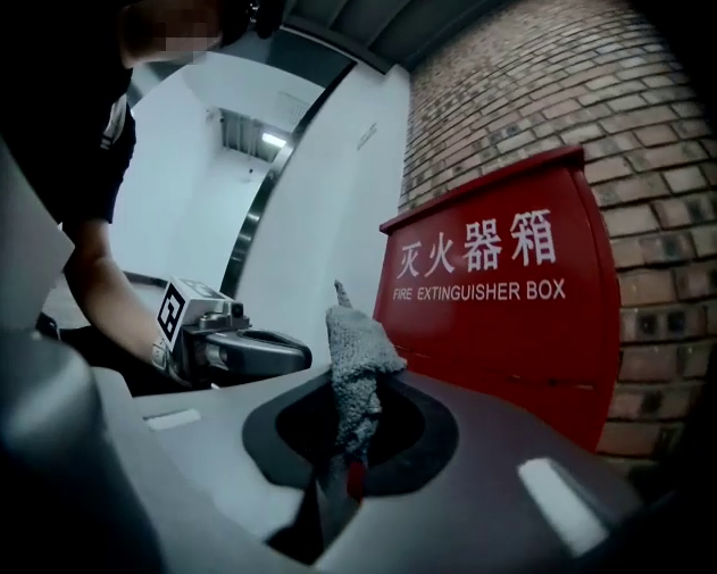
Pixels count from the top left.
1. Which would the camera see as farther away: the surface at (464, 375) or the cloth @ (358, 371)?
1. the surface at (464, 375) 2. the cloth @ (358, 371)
1. the surface at (464, 375)
